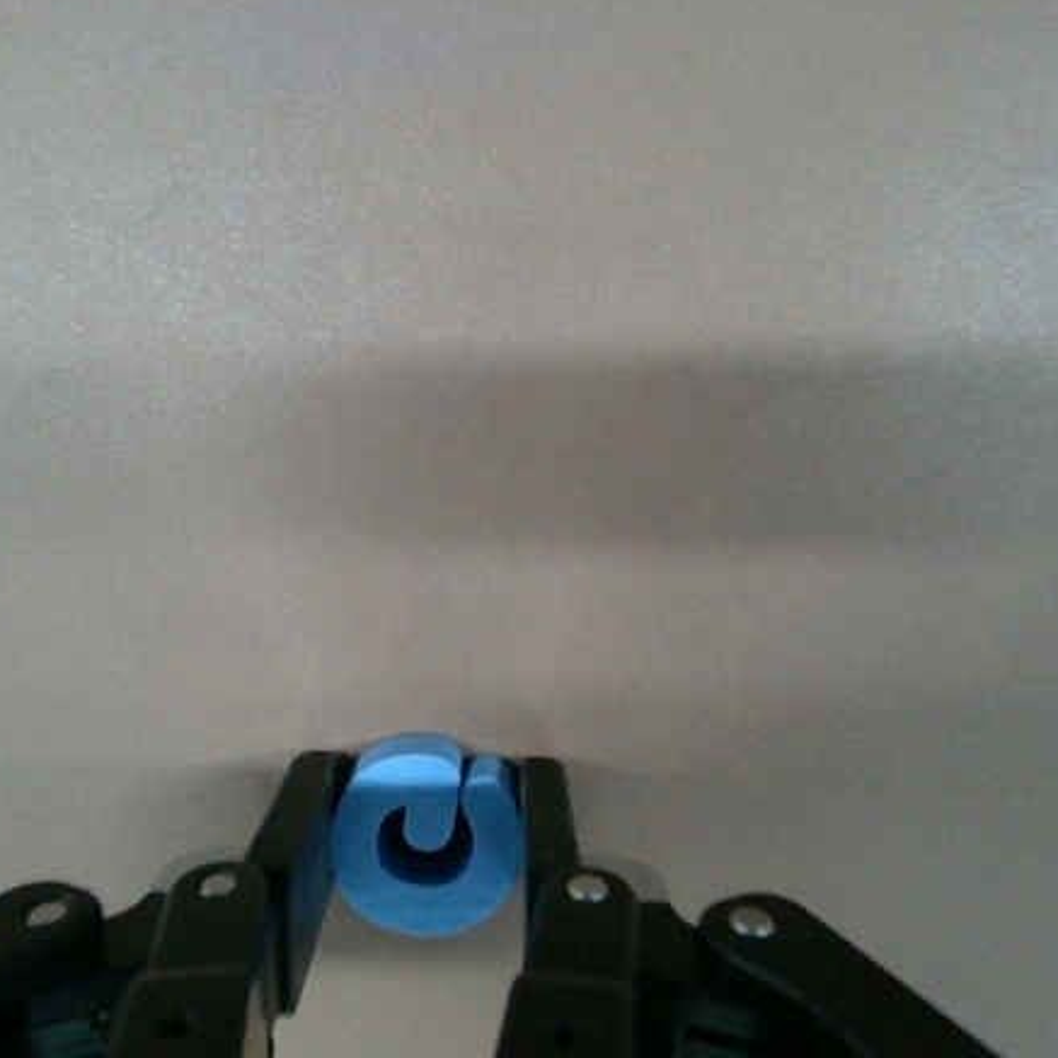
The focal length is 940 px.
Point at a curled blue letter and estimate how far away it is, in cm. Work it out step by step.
Pixel: (424, 838)
Endpoints: (427, 734), (427, 935)
Span in the image = 935 − 734 = 201 px
Actual span ≈ 3.2 cm
Distance = focal length × actual span ÷ span in the image = 940 × 3.2 ÷ 201 = 15.0 cm
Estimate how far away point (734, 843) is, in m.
0.16
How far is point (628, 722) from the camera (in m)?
0.15
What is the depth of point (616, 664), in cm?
15.3
